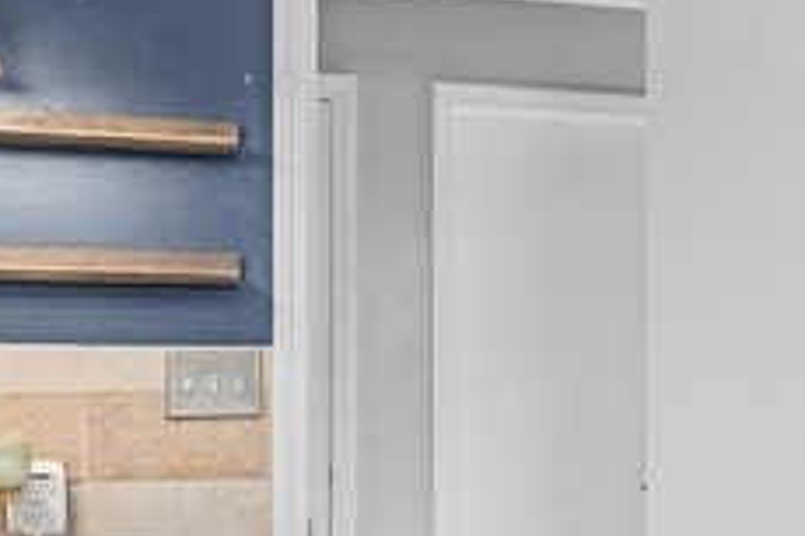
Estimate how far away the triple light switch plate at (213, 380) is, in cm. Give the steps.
Edge pixels: (164, 384), (262, 384)
True span ≈ 18.2 cm
Span in pixels = 262 − 164 = 98 px
Focal length ≈ 1110 px
Distance = focal length × true span / span in pixels = 1110 × 18.2 / 98 = 206.1 cm
